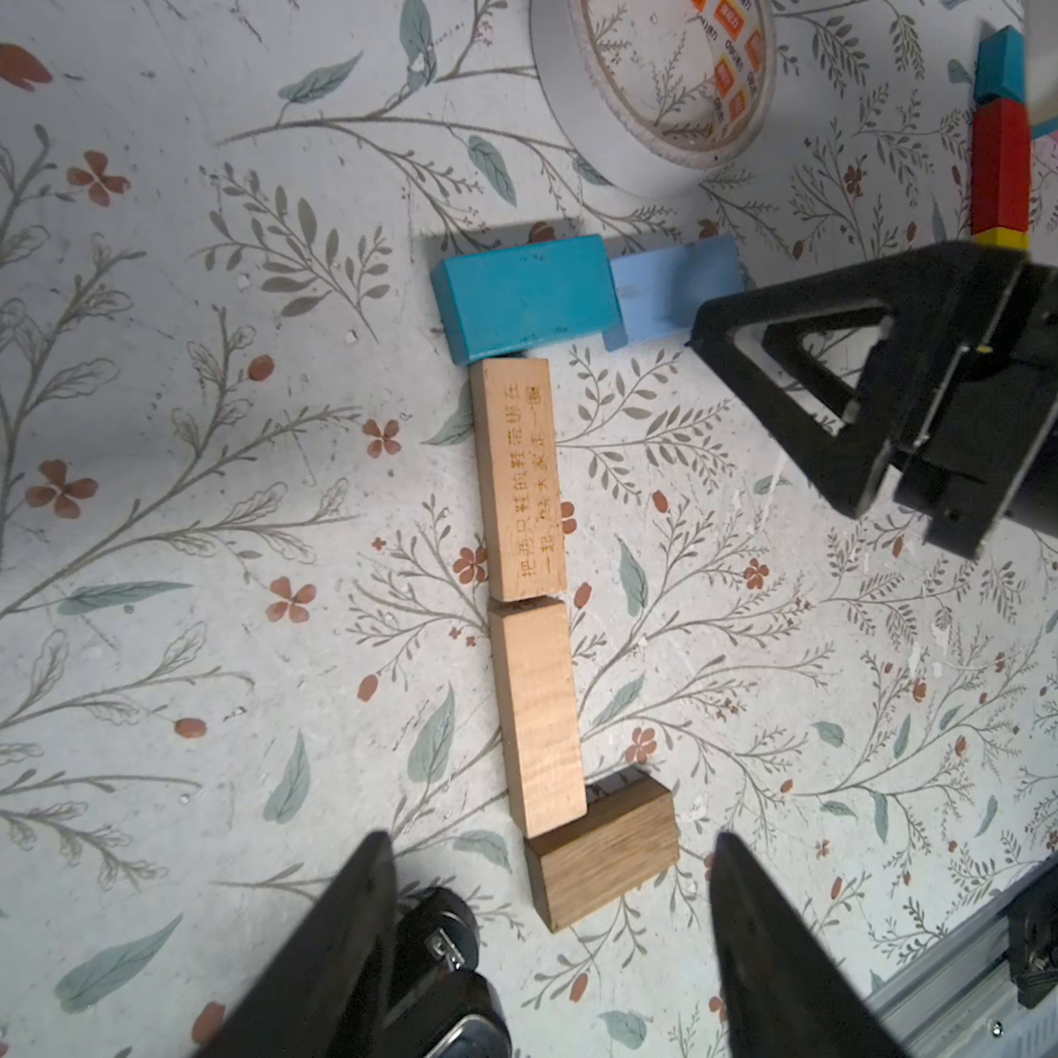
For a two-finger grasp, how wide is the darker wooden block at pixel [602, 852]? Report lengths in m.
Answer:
0.033 metres
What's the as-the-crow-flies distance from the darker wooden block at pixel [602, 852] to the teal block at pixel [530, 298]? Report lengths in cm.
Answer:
18.5 centimetres
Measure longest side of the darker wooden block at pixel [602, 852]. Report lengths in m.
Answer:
0.062 metres
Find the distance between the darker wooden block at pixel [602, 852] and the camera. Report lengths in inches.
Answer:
8.6 inches
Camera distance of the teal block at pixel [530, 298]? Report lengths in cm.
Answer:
19.1 centimetres
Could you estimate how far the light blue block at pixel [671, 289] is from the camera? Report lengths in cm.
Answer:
21.5 centimetres
